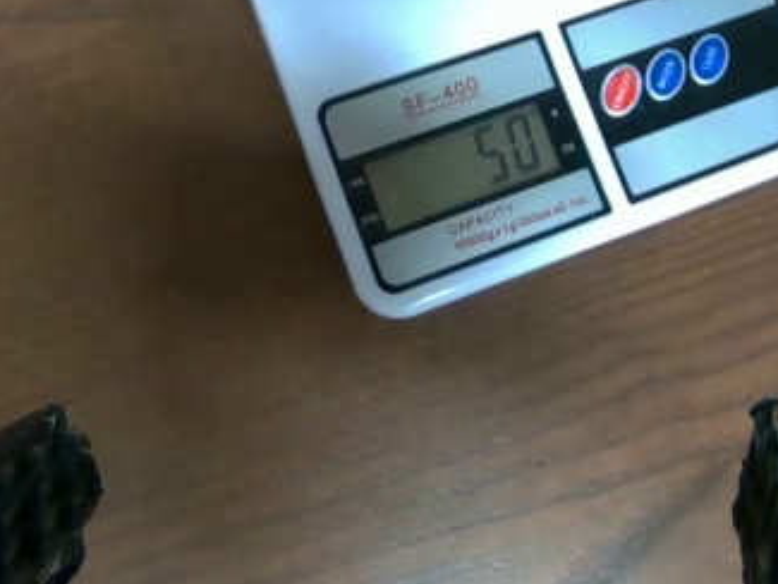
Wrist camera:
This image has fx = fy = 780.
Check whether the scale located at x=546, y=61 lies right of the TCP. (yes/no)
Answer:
yes
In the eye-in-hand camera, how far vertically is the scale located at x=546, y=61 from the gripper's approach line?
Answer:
Nudge it 0.8 centimetres up.
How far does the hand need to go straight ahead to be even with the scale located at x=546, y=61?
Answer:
Around 14.5 centimetres forward.
